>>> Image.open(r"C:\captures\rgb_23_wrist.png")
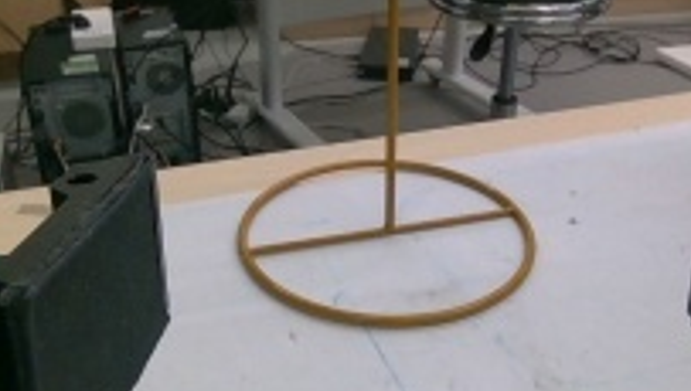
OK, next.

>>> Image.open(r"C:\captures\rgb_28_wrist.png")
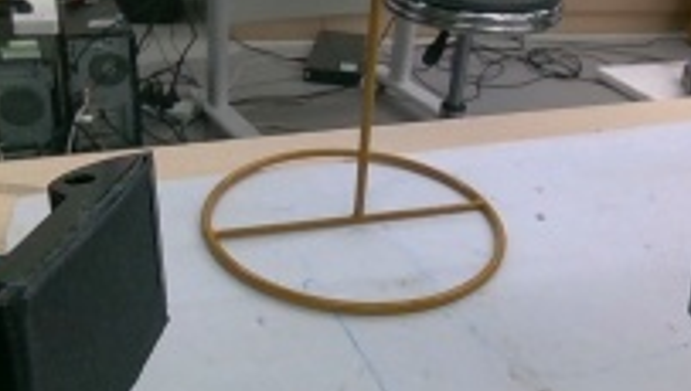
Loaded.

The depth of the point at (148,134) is 194.0 centimetres.
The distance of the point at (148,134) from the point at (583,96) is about 143.1 centimetres.
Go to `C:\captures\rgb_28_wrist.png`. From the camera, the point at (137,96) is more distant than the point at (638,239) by 129.8 centimetres.
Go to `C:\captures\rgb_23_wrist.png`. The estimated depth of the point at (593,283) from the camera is 37.0 centimetres.
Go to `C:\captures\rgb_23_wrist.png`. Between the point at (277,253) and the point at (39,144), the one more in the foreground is the point at (277,253).
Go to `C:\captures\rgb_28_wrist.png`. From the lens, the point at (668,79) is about 259.8 centimetres away.
